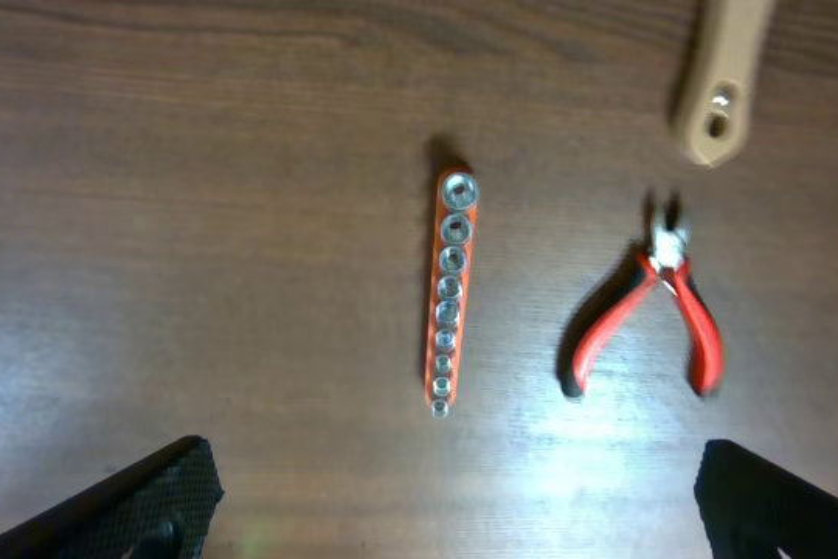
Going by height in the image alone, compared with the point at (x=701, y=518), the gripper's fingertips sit higher.
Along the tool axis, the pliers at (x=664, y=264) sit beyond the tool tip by 0.149 meters.
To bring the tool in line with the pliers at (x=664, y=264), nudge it right.
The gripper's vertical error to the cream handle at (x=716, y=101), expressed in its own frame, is 0.051 meters up.
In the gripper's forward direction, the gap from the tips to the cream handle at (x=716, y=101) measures 0.151 meters.
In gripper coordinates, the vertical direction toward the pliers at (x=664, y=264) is down.
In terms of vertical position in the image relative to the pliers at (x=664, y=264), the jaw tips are further down.
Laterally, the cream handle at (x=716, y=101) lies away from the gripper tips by 0.110 meters to the right.
